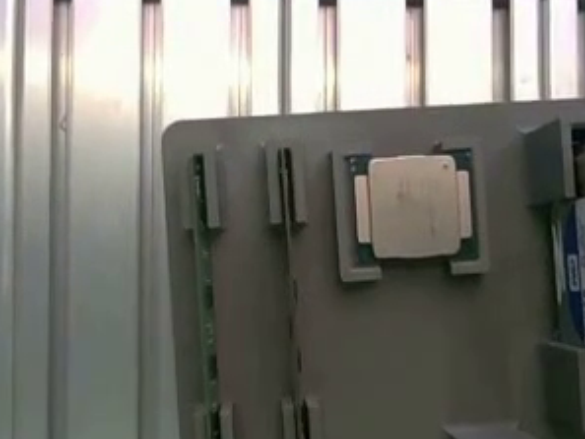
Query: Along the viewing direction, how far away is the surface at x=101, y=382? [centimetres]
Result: 33.6
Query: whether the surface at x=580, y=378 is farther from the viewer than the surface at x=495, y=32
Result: No.
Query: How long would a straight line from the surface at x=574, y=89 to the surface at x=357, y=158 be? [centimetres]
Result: 10.9
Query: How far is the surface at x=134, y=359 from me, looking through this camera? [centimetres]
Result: 33.8
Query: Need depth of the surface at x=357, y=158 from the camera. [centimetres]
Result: 33.5
